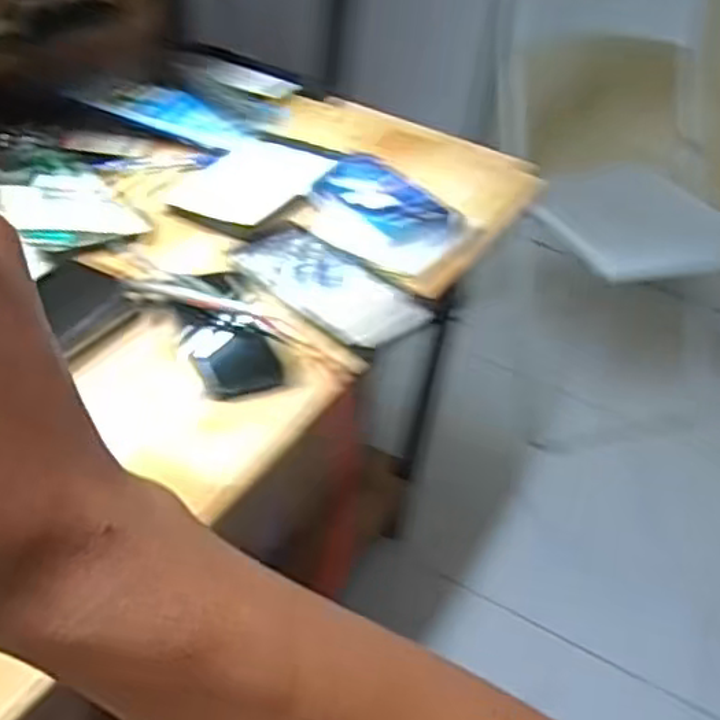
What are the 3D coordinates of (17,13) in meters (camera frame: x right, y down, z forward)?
(-0.384, -0.389, 0.917)

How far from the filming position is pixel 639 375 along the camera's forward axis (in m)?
1.847

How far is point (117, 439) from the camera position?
578mm

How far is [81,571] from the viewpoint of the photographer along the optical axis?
0.558ft

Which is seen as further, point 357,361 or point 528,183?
point 528,183

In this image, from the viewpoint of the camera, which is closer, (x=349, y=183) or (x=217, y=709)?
(x=217, y=709)

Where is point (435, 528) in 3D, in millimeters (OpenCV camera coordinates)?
(146, 327, 1620)

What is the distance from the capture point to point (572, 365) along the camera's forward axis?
1.812 m

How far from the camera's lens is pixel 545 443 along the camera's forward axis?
70.38 inches

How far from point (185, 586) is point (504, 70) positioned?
159.2 cm

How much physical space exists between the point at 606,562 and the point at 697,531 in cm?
22.2

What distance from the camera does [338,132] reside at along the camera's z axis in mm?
1001

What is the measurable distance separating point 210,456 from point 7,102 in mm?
630

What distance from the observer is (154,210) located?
2.620 feet

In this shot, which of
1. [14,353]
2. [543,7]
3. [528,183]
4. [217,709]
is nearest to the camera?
[14,353]

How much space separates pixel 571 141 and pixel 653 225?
0.256m

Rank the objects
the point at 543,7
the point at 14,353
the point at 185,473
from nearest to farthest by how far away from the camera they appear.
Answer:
the point at 14,353 → the point at 185,473 → the point at 543,7

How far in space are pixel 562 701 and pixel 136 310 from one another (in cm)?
97.5

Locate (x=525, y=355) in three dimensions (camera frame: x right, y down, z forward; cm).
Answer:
(35.4, -0.9, 177.7)

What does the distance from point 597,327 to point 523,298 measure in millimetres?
196

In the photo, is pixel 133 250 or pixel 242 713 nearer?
pixel 242 713

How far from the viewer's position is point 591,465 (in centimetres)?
181.0

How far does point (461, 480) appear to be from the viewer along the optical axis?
168.5 centimetres
